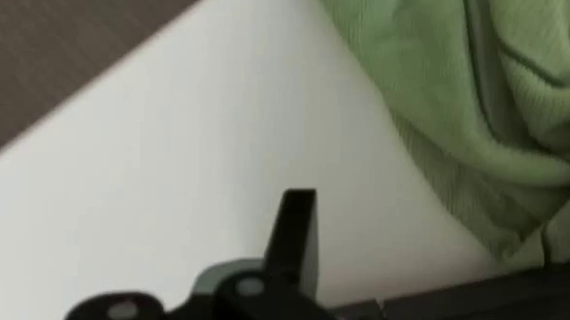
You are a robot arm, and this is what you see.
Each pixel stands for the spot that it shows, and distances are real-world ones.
line length the spot at (495, 30) to the spot at (320, 99) = 10 centimeters
estimated depth of the spot at (431, 88) = 33 centimeters
lens-to-spot at (310, 196) distance = 15 centimeters
sensor-to-spot at (140, 11) distance = 111 centimeters
